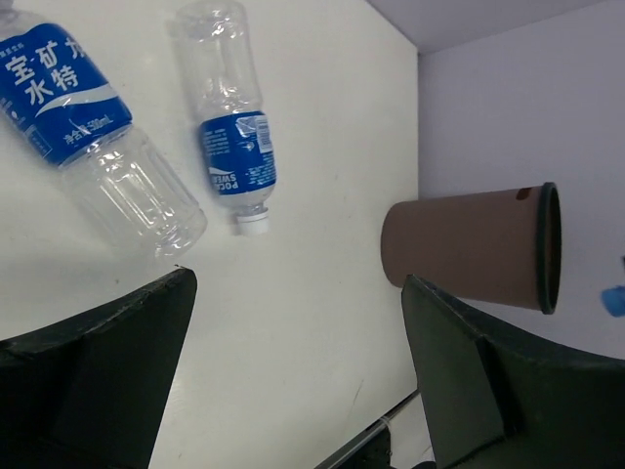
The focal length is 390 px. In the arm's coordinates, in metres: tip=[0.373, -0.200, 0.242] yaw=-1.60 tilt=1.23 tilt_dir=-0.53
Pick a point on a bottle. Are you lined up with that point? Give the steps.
Bottle: at (57, 98)
Where the gripper would land if lowered vertically: (68, 276)
Offset right in the image ≈ -0.036 m
Offset up in the image ≈ 0.105 m
Image right, in the arm's axes = (cos(yaw), sin(yaw)) = (cos(-1.60), sin(-1.60)) = (-0.029, -1.000)
Image up, in the arm's axes = (-sin(yaw), cos(yaw)) = (1.000, -0.029)
Move = offset right · image right + offset up · image up = -0.036 · (-0.029, -1.000) + 0.105 · (1.000, -0.029) = (0.106, 0.033) m
Goal = tip + move = (0.373, -0.200) + (0.106, 0.033) = (0.479, -0.167) m
Distance to move = √(0.106² + 0.033²) = 0.111 m
Lined up (within 0.02 m)? 0.111 ≥ 0.02, so no
